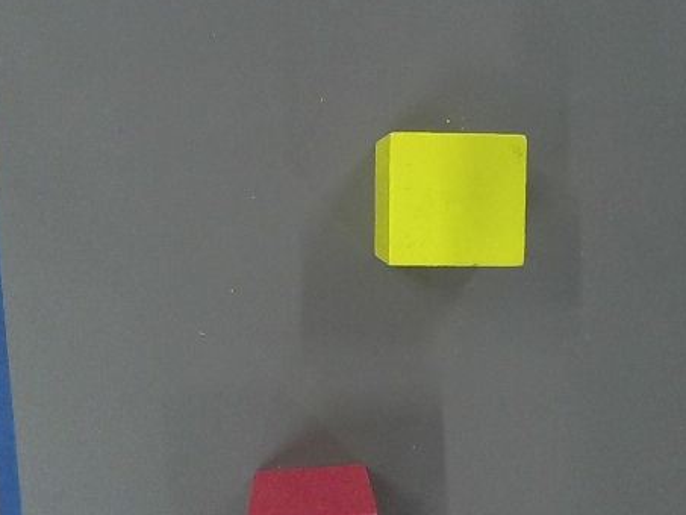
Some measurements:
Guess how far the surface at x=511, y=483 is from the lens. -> approximately 32.3 centimeters
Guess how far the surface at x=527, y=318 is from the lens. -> approximately 31.6 centimeters
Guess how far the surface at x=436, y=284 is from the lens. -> approximately 31.3 centimeters
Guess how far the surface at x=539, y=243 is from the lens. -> approximately 31.4 centimeters
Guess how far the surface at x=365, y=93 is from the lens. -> approximately 30.3 centimeters
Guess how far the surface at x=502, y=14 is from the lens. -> approximately 30.2 centimeters
